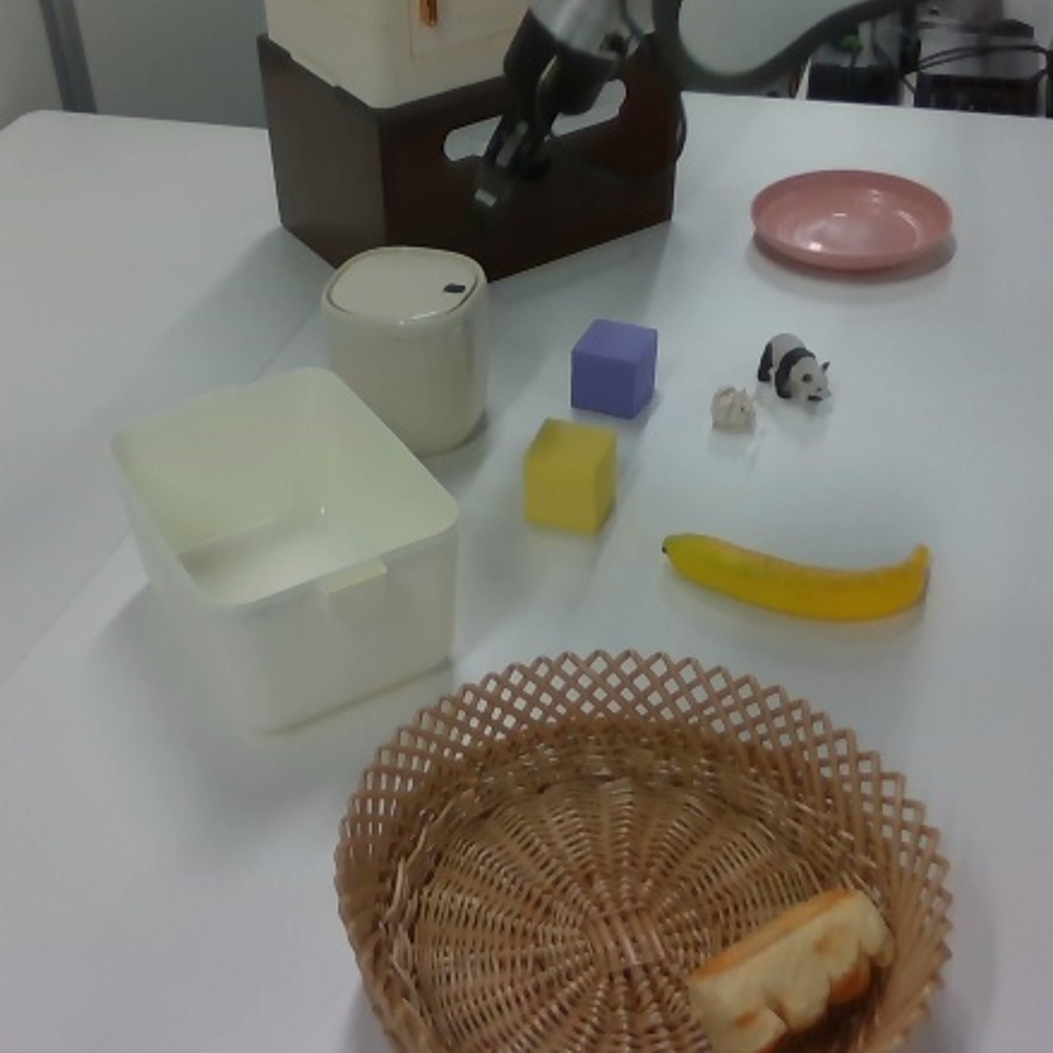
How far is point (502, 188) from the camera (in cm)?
109.1
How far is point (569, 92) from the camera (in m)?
1.03
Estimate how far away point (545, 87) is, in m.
1.03
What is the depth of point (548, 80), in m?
1.03
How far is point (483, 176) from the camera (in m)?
1.09
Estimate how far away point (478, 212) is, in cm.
114.1
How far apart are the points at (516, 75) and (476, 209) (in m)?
0.13
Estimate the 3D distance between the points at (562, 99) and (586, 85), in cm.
1.9
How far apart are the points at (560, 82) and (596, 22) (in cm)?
5.4
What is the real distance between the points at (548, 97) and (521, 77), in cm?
2.3
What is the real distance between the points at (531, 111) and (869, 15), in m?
0.26
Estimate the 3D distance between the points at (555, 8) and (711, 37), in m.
0.15
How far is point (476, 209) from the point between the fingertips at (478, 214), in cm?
1.8
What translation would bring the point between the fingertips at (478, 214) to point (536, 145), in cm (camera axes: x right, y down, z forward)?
3.9, -3.8, -7.4
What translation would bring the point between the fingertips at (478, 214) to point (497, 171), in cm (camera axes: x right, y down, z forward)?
1.0, -1.5, -9.1
